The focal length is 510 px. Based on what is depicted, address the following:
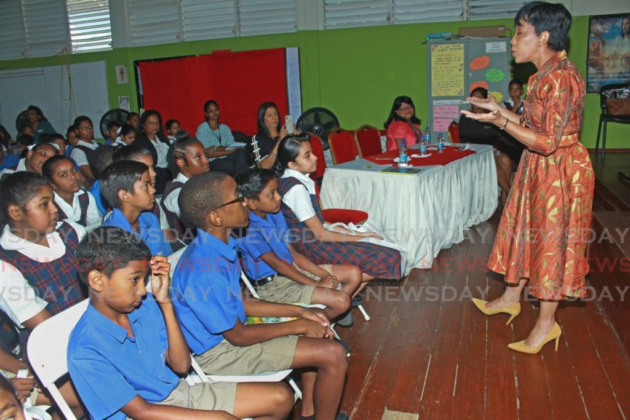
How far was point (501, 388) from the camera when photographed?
2229 mm

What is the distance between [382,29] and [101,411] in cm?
683

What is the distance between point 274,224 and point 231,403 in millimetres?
1025

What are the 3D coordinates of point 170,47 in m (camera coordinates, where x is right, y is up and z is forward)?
(-2.30, 2.59, 8.10)

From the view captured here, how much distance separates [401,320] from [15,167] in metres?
3.40

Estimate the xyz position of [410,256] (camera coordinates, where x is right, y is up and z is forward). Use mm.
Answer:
(682, -331, 3660)

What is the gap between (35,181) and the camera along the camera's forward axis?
204cm

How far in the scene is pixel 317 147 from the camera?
16.5 feet

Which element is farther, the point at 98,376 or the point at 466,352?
the point at 466,352

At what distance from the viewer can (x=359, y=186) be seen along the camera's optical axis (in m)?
3.90

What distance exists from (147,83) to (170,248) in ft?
20.8

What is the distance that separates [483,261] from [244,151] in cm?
270

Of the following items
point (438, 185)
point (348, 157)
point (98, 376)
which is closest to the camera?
point (98, 376)

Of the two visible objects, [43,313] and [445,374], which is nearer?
[43,313]

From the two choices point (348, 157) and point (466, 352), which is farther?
point (348, 157)

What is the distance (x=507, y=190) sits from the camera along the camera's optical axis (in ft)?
17.9

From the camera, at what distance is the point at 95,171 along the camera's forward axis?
153 inches

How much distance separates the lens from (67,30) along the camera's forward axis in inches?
335

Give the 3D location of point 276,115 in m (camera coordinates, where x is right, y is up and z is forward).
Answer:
(-0.34, 0.84, 4.54)

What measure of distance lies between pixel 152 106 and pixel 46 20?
2.42 meters

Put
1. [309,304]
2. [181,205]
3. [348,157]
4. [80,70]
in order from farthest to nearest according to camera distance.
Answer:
[80,70]
[348,157]
[309,304]
[181,205]

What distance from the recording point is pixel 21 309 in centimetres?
178

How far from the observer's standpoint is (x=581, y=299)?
10.1 feet
